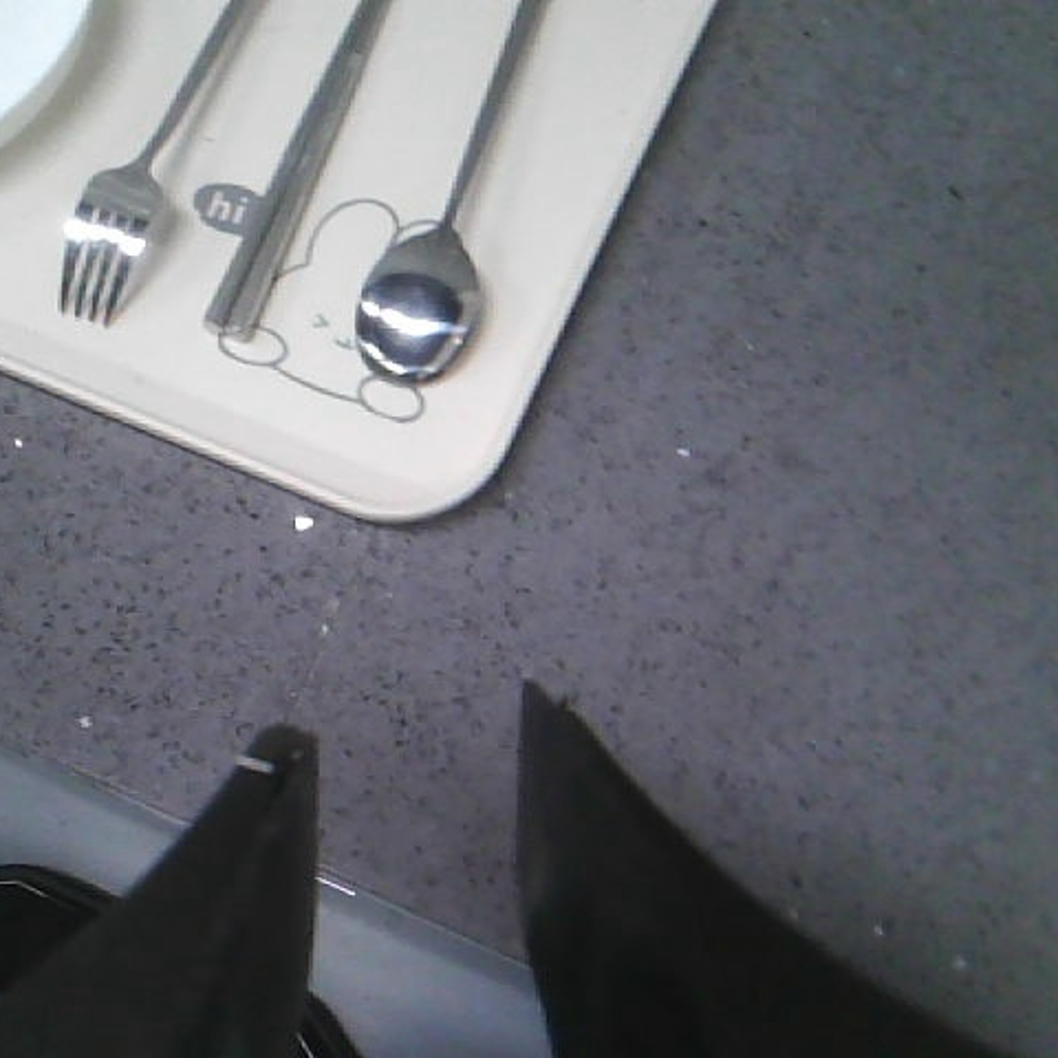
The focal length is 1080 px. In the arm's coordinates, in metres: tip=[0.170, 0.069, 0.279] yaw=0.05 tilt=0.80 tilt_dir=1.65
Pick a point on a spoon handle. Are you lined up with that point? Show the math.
Spoon handle: at (494, 87)
Spot straight below the gripper: (453, 922)
Offset right in the picture ~ 0.023 m
Offset up in the picture ~ 0.264 m
Picture right, in the arm's axes = (cos(yaw), sin(yaw)) = (cos(0.05), sin(0.05)) = (0.999, 0.050)
Picture up, in the arm's axes = (-sin(yaw), cos(yaw)) = (-0.050, 0.999)
Move = offset right * picture right + offset up * picture up = 0.023 * (0.999, 0.050) + 0.264 * (-0.050, 0.999) = (0.010, 0.265) m
Goal = tip + move = (0.170, 0.069) + (0.010, 0.265) = (0.180, 0.334) m
Length of the move = sqrt(0.010**2 + 0.265**2) = 0.265 m
Lined up (within 0.02 m)? 0.265 >= 0.02, so no
